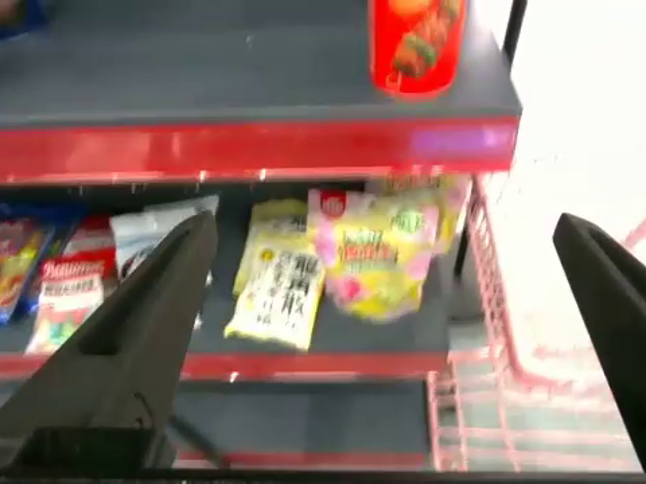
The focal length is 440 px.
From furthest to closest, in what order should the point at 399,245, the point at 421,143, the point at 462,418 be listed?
the point at 462,418, the point at 399,245, the point at 421,143

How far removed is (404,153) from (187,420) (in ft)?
2.940

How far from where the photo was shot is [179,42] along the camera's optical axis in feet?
1.335

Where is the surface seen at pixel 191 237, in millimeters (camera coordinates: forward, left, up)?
(111, 32, 1)

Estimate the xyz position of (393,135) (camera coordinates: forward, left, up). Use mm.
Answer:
(313, -50, 76)

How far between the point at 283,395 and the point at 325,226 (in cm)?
55.6

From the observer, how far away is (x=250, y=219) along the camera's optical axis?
0.808 meters

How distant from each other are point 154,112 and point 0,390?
106.0cm

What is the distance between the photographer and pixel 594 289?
0.334 feet

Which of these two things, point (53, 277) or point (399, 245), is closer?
point (399, 245)

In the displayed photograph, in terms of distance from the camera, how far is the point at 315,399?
3.225ft

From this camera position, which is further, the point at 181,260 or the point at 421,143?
the point at 421,143

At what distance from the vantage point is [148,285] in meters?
0.094

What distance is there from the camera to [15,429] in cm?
6.4

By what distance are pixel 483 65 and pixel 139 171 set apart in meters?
0.274

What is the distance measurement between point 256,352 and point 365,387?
411 mm

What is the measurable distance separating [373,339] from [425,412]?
39.7cm

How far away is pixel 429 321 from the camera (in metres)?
0.655

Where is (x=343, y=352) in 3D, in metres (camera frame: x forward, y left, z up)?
(0.646, -0.031, -0.163)

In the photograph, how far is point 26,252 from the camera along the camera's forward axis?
0.777 m

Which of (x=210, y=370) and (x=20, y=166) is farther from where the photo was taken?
(x=210, y=370)

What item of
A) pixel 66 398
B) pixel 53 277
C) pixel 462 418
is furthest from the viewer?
pixel 462 418

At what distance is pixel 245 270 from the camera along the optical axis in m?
0.723
